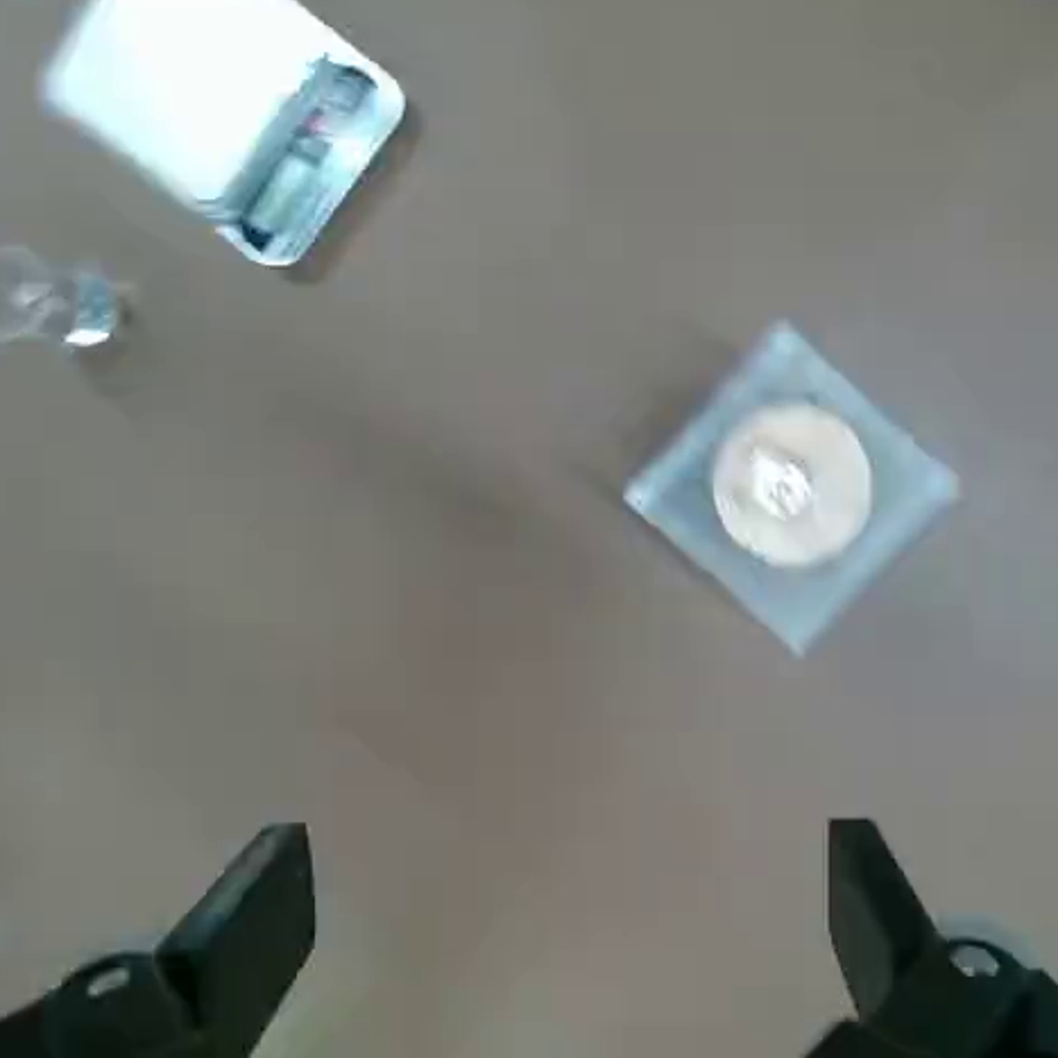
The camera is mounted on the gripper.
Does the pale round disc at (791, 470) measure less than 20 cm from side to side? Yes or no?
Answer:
Yes
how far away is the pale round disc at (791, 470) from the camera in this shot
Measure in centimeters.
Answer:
45.8 cm
